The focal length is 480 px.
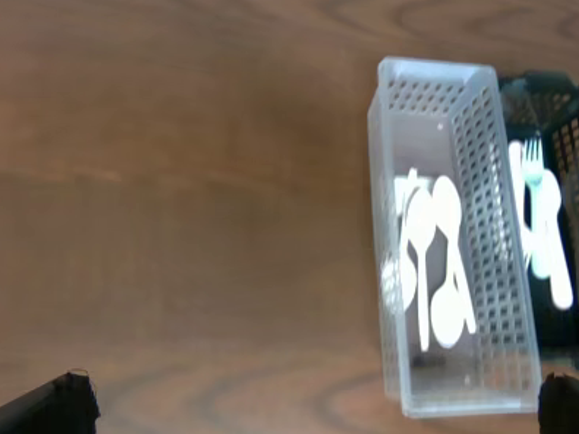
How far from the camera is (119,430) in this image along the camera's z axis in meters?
0.43

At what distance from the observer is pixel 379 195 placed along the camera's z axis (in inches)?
19.87

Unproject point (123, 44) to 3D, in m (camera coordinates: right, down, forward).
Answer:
(-0.187, -0.195, 0.550)

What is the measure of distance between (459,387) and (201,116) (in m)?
0.40

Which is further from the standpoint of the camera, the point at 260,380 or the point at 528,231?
the point at 528,231

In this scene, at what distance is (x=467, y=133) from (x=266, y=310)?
299mm

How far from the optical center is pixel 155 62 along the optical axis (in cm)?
54.9

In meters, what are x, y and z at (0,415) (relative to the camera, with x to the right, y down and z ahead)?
(-0.045, 0.031, 0.074)

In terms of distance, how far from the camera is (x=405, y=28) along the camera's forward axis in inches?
24.04

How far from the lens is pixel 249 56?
0.57 m

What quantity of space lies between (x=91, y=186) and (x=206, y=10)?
0.829 ft

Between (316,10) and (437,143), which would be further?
(316,10)

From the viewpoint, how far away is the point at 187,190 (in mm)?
506

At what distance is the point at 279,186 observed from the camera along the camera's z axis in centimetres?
52.2

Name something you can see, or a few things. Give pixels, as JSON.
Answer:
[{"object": "clear container", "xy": [448, 364]}]

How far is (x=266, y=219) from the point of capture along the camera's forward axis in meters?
0.51

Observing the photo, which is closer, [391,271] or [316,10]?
[391,271]

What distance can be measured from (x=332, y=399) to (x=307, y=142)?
10.93 inches
